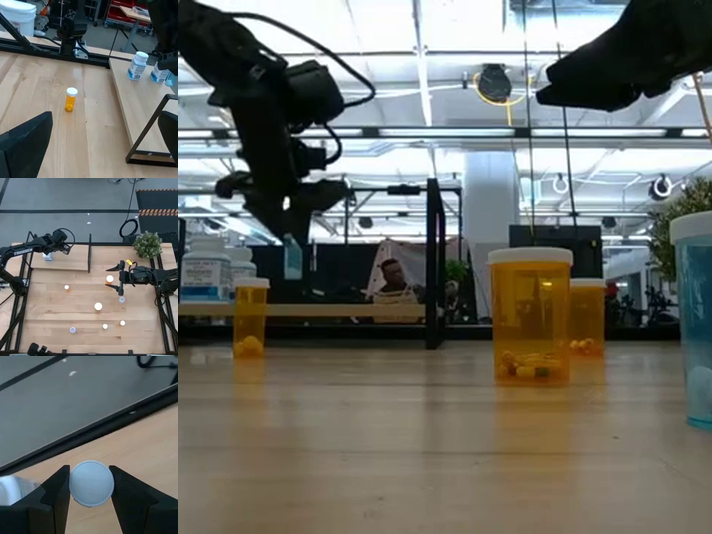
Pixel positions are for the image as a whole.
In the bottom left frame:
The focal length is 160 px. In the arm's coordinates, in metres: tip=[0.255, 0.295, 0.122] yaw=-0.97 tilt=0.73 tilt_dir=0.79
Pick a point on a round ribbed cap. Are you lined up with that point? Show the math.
Round ribbed cap: at (91, 483)
Going straight down, the gripper lands at: (88, 474)
Gap right in the picture ≈ 0.003 m
Gap up in the picture ≈ -0.008 m
Picture right, in the arm's axes = (cos(yaw), sin(yaw)) = (cos(-0.97), sin(-0.97)) = (0.565, -0.825)
Picture up, in the arm's axes = (-sin(yaw), cos(yaw)) = (0.825, 0.565)
Move = gap right × picture right + gap up × picture up = 0.003 × (0.565, -0.825) + (-0.008) × (0.825, 0.565) = (-0.005, -0.007) m
New position = tip + move = (0.255, 0.295) + (-0.005, -0.007) = (0.250, 0.288) m
Length of the move = √((-0.005)² + (-0.007)²) = 0.009 m
Lined up (within 0.02 m)? 0.009 < 0.02, so yes
